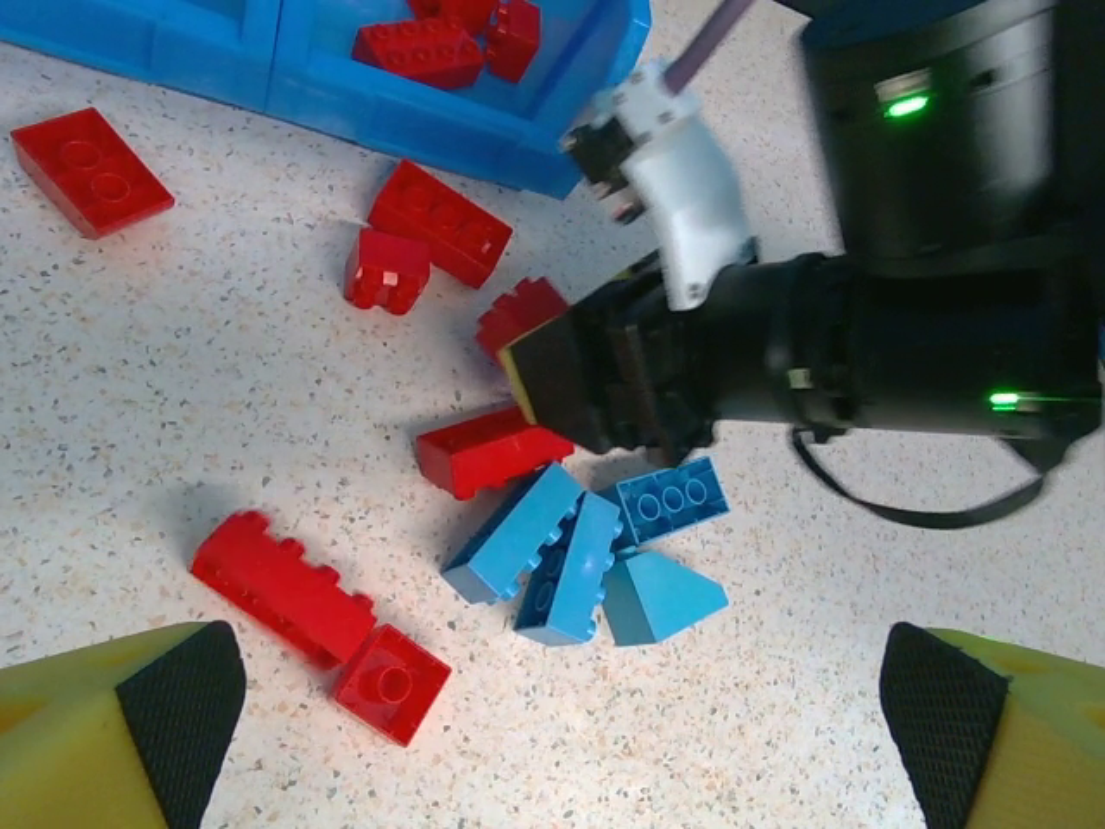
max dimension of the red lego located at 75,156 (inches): 2
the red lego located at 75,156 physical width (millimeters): 35
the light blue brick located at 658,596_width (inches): 2
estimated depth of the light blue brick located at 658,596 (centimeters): 30
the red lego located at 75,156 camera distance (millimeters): 254
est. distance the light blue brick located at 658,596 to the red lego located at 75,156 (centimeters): 30
